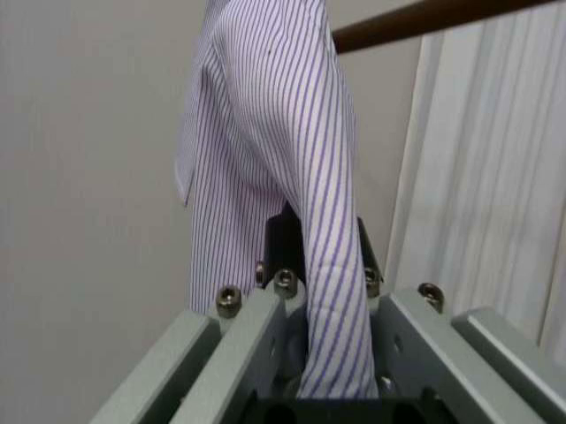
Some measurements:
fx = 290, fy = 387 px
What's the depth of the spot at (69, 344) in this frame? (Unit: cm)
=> 51.1
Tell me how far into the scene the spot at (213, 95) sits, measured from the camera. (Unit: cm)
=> 15.1
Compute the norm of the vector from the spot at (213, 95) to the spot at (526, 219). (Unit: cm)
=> 57.3
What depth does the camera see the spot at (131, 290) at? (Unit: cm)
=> 53.9
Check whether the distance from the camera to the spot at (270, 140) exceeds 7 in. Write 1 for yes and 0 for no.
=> 0
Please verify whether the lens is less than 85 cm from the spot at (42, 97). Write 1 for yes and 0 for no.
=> 1
